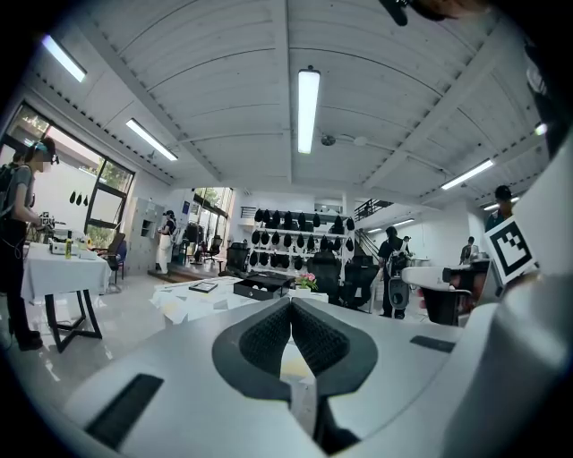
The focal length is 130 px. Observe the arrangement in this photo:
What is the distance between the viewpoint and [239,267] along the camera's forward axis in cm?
288.1

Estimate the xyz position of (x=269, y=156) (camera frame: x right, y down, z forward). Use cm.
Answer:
(-38.9, -152.1, 250.7)

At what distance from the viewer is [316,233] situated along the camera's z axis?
8.340 ft

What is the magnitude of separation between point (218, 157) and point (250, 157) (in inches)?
28.58

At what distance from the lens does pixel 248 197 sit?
18.699 ft

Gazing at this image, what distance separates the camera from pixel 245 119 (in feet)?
5.333

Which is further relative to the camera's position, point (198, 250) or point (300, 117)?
point (198, 250)

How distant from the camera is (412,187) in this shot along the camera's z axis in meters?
2.695

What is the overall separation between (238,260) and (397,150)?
12.363ft

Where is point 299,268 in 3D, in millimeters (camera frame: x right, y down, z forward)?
(188, 691, 2427)

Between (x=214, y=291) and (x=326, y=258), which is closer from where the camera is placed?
(x=214, y=291)

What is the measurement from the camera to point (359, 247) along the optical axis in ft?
17.913

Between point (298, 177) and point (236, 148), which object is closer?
point (236, 148)

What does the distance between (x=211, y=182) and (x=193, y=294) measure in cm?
371.3

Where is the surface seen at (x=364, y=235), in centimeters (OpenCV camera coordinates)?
(329.4, 19.2, 545.5)

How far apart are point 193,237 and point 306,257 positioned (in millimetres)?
4271

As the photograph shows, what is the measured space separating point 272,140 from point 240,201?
162.13 inches

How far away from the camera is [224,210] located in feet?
17.303

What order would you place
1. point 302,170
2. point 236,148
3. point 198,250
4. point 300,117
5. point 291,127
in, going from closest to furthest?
1. point 300,117
2. point 291,127
3. point 236,148
4. point 302,170
5. point 198,250

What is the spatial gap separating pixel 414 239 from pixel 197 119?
22.023 feet

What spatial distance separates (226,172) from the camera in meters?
3.146

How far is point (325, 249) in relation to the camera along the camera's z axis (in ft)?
8.107

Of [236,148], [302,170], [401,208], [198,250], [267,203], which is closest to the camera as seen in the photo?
[236,148]
